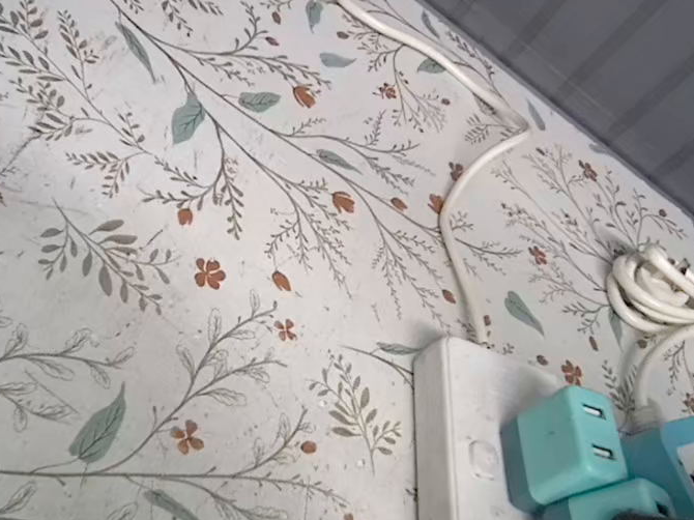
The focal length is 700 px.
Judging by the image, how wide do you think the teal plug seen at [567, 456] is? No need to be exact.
5 centimeters or so.

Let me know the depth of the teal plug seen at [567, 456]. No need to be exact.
Around 29 centimeters.

